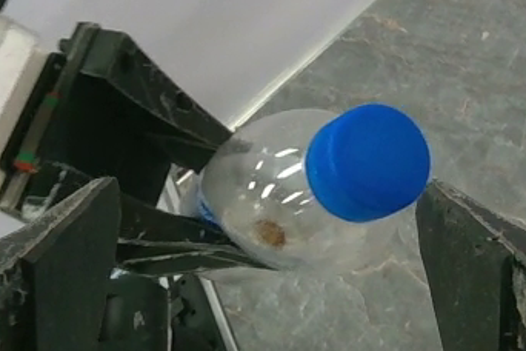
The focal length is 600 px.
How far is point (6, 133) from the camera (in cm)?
21.6
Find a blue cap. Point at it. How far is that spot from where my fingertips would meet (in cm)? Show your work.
Where the fingertips would meet: at (267, 193), depth ≈ 14.9 cm
Blue cap: at (368, 162), depth ≈ 15.8 cm
Ahead = object depth - fingertip depth = 15.8 - 14.9 = 0.9 cm
Right of the fingertips ≈ 2.6 cm
Down from the fingertips ≈ -0.7 cm
Straight-line distance = √(ahead² + right² + down²) = √(0.9² + 2.6² + (-0.7)²) = 2.8 cm
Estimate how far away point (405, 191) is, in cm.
15.8
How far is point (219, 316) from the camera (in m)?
0.603
